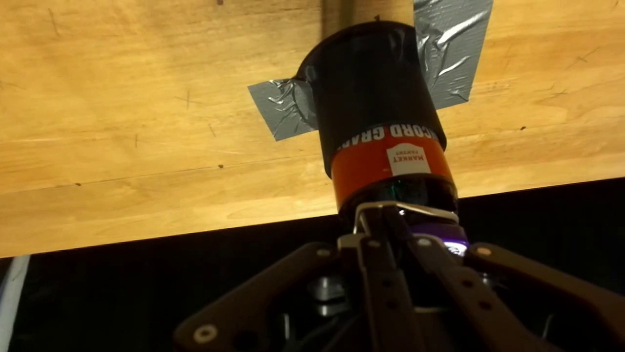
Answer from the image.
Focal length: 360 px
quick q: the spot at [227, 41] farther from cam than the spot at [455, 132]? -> no
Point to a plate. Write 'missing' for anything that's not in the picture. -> missing
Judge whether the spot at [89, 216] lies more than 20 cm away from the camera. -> yes
